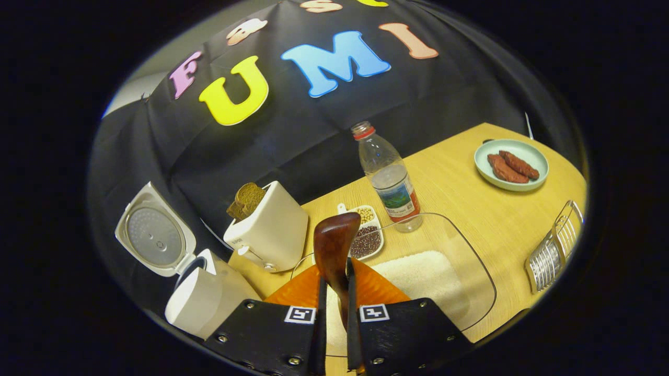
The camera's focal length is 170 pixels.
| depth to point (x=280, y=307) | 6.4 centimetres |
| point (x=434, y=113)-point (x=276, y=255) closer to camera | Point (x=276, y=255) |
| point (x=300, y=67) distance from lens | 44.3 centimetres |
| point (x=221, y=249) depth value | 76.3 centimetres |
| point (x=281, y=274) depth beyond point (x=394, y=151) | 12.1 centimetres |
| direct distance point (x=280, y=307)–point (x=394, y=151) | 24.0 centimetres |
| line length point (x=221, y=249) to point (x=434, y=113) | 132.7 centimetres |
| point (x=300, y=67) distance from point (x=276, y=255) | 68.1 centimetres |
